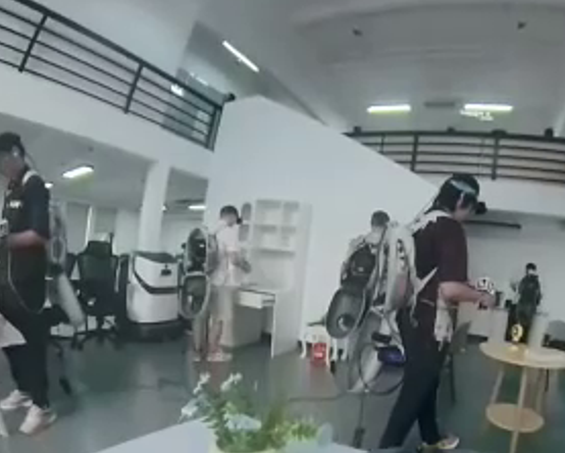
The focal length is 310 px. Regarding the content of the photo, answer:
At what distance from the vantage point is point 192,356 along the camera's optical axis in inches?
150.84

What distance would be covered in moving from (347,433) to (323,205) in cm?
312.2

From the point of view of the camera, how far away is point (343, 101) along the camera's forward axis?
9522mm

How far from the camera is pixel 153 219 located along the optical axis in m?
5.285

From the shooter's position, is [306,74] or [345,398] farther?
[306,74]

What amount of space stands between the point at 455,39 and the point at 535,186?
407.3cm

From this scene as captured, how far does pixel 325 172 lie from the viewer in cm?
456.2

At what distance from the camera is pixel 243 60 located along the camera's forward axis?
750.2 centimetres

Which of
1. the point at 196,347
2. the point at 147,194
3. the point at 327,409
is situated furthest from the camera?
the point at 147,194

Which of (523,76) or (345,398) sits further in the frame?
(523,76)

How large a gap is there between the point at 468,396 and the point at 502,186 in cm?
392.6

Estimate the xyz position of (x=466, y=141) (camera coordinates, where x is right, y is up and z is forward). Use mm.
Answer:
(3314, 1788, 5219)

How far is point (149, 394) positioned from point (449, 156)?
585.7 centimetres

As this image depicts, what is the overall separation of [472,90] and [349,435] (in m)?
8.937

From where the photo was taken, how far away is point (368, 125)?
9881 millimetres

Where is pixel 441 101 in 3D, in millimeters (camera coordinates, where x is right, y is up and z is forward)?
(4316, 3925, 8228)

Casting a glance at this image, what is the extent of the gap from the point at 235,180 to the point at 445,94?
650.9 centimetres

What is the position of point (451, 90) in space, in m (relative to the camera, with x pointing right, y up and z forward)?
(4.332, 4.042, 7.665)

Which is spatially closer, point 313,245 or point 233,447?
point 233,447

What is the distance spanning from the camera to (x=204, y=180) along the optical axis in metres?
6.327

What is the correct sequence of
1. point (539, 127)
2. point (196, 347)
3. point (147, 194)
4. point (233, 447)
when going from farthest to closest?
1. point (539, 127)
2. point (147, 194)
3. point (196, 347)
4. point (233, 447)

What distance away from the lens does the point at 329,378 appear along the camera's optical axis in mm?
3104

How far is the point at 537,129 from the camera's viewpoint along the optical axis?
24.220 feet
